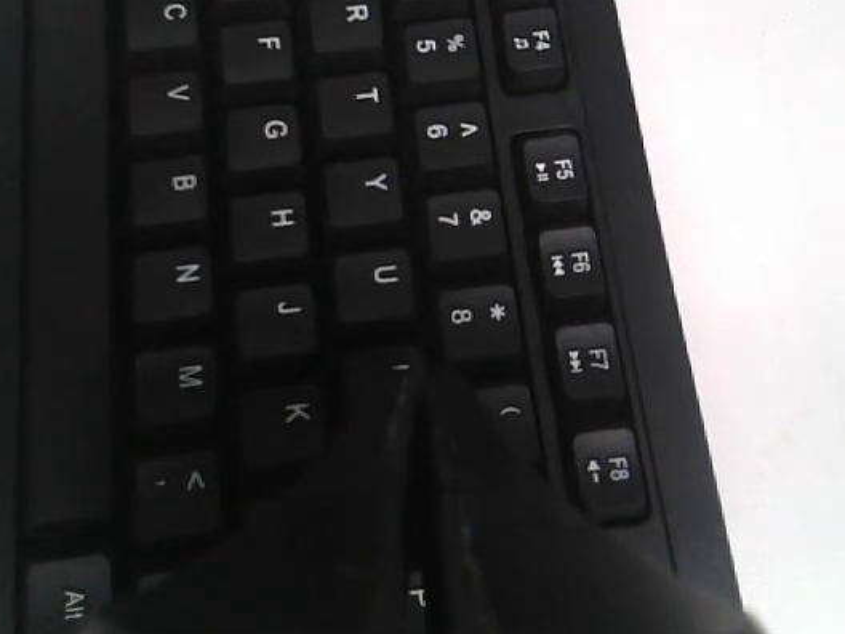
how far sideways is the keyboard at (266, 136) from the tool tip 0.030 meters left
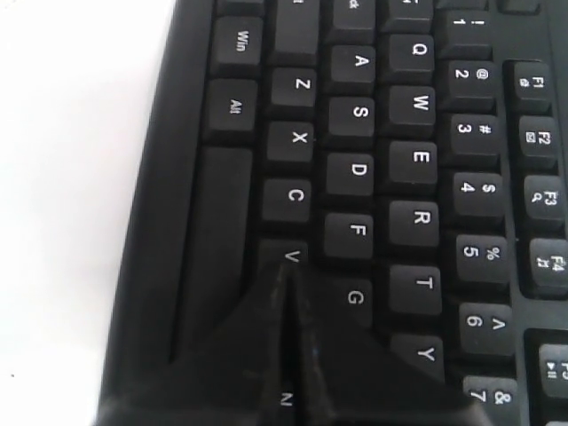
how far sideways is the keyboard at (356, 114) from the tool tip 0.022 meters right
